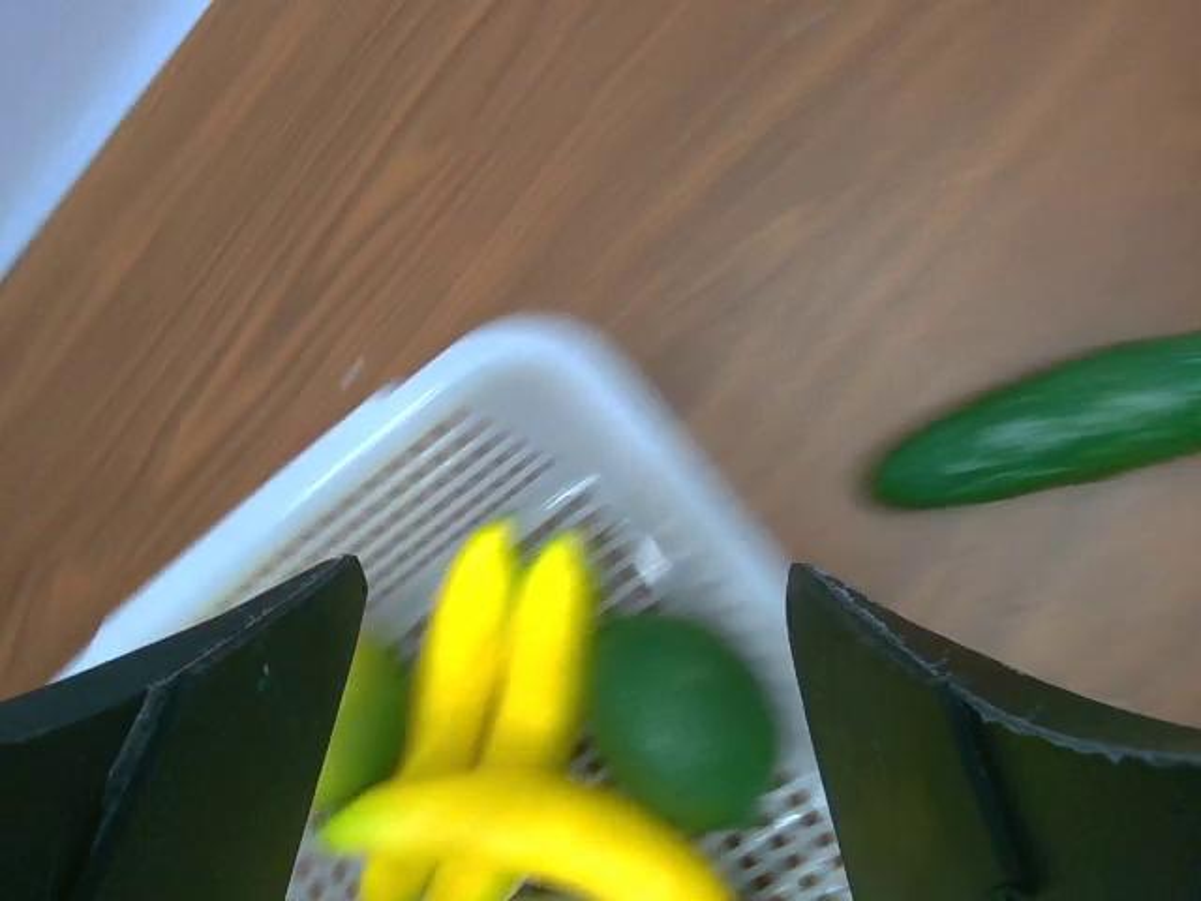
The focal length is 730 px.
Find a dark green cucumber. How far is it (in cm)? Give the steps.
Pixel: (1111, 412)
Endpoints: (1026, 379), (1056, 485)
Size in the image = √((1056 − 1026)² + (485 − 379)²) = 110 px
Real size ≈ 4.1 cm
Depth = focal length × real size ÷ size in the image = 730 × 4.1 ÷ 110 = 27.2 cm
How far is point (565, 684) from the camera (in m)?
0.278
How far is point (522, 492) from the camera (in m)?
0.308
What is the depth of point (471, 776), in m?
0.260
